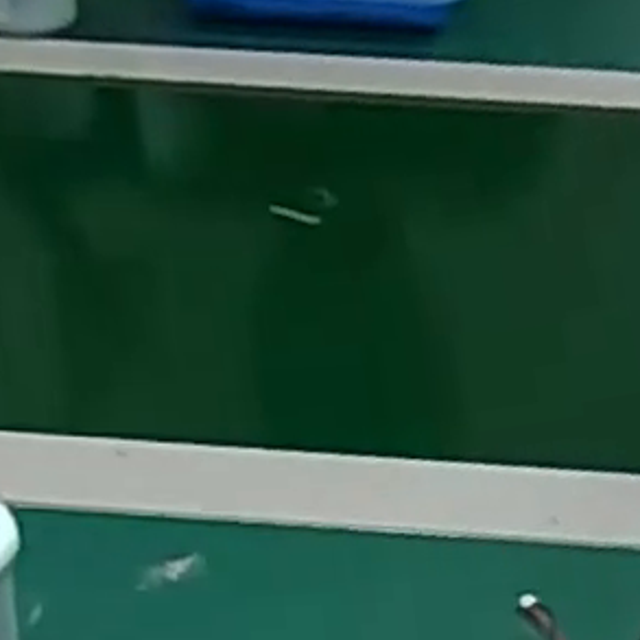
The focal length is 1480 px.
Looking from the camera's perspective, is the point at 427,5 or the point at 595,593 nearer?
the point at 595,593

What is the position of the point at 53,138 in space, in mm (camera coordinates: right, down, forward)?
(-193, -131, 1109)

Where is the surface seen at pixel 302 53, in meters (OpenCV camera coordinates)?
(-0.009, -0.148, 0.840)

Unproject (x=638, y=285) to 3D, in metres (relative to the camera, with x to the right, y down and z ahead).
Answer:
(0.265, -0.030, 1.216)

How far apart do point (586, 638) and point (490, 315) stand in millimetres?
778

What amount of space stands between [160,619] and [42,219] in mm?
705

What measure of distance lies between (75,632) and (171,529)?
5.4 cm

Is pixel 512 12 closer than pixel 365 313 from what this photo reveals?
Yes

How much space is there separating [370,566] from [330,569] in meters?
0.01

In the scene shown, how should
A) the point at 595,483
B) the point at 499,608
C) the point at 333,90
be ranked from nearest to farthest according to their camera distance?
the point at 499,608 → the point at 595,483 → the point at 333,90

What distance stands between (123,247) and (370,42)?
40.4 cm

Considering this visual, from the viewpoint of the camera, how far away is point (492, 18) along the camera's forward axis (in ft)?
2.81

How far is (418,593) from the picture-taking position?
1.624ft

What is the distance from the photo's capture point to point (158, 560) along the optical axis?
20.34 inches

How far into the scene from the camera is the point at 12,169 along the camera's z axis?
43.97 inches

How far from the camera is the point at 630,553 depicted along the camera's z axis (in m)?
0.50

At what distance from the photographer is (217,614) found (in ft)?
1.62

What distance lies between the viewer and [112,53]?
0.84 m

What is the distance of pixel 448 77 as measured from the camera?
32.02 inches

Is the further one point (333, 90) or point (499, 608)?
point (333, 90)

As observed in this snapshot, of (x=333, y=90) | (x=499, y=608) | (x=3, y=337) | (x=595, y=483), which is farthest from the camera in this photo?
(x=3, y=337)

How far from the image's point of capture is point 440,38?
85.1 cm

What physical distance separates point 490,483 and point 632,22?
41.7 cm
